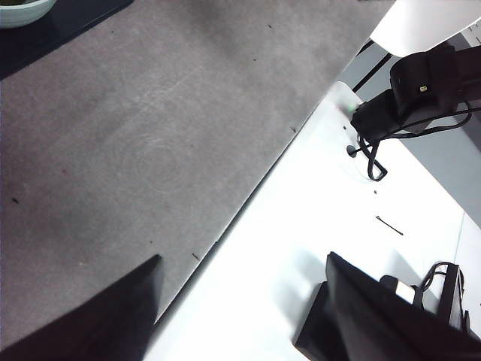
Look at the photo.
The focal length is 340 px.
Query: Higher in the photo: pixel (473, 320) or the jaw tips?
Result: the jaw tips
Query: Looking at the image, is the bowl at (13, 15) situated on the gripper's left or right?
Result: left
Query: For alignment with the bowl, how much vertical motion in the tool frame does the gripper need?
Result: up 10.3 cm
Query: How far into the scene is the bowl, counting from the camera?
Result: 29.8 cm
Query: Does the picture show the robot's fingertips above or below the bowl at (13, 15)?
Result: below
